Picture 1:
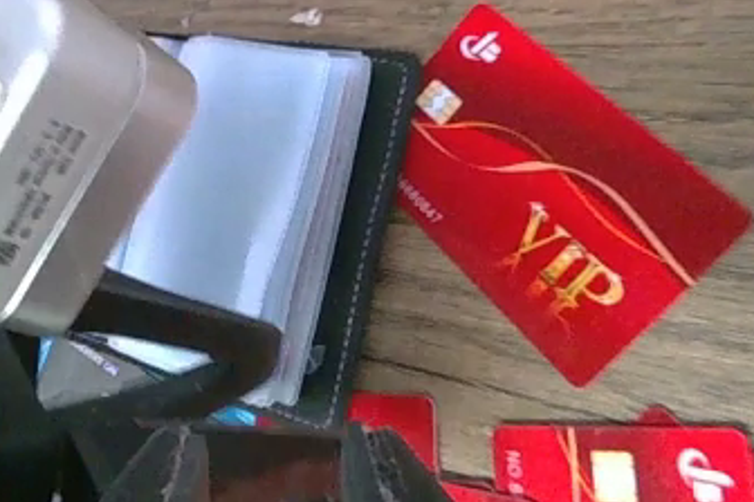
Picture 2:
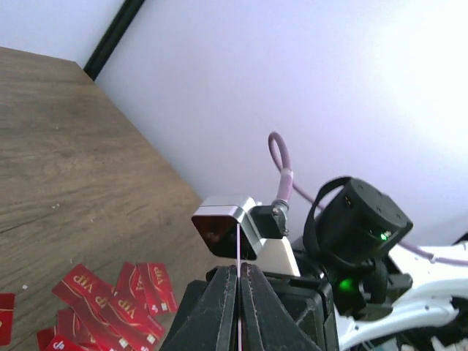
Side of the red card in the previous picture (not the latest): right.
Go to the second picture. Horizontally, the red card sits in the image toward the left.
